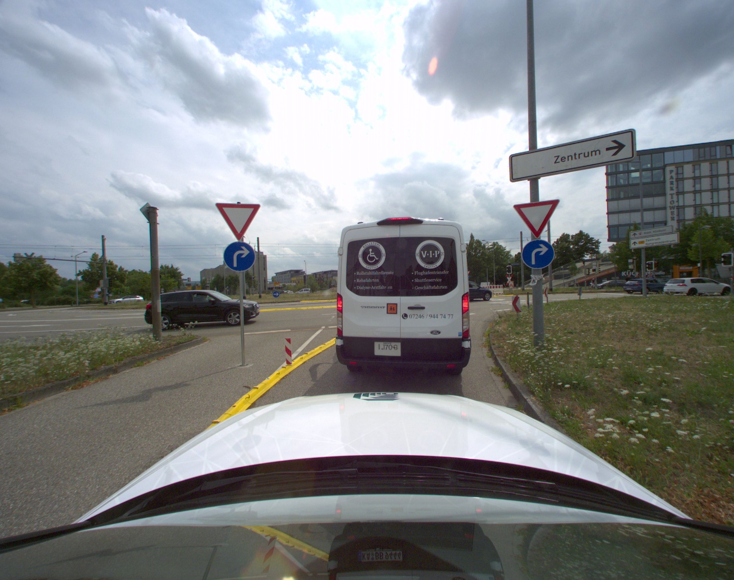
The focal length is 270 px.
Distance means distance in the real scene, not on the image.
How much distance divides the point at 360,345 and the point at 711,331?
8701mm

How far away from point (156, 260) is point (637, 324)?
548 inches

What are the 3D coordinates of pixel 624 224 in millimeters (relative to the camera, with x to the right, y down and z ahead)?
(55629, -13819, 60518)

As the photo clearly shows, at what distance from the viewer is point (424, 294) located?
3926 mm

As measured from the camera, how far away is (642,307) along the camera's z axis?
40.7ft

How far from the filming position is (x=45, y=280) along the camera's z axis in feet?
154

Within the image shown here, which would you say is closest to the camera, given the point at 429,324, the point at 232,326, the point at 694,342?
the point at 429,324

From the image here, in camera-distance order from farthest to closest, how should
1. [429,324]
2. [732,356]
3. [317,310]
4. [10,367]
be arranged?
[317,310]
[10,367]
[732,356]
[429,324]

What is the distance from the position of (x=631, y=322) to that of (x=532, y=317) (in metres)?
2.64

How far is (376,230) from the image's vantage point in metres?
4.11

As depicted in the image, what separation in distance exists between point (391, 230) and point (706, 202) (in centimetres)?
8917

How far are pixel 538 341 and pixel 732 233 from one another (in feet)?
217

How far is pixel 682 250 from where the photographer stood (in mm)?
47542

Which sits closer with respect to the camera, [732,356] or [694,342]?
[732,356]

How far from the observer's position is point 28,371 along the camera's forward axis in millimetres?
4535

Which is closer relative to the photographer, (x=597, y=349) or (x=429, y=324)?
(x=429, y=324)

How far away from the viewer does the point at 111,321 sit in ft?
47.0

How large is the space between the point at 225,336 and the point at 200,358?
9.53 feet

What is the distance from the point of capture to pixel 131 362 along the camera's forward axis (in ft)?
18.1

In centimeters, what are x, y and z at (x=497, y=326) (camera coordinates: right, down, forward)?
(377, 114, 826)

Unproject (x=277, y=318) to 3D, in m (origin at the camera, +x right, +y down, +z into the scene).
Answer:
(-4.63, 1.45, 13.39)

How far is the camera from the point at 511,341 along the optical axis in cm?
568

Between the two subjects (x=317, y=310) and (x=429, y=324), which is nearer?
(x=429, y=324)
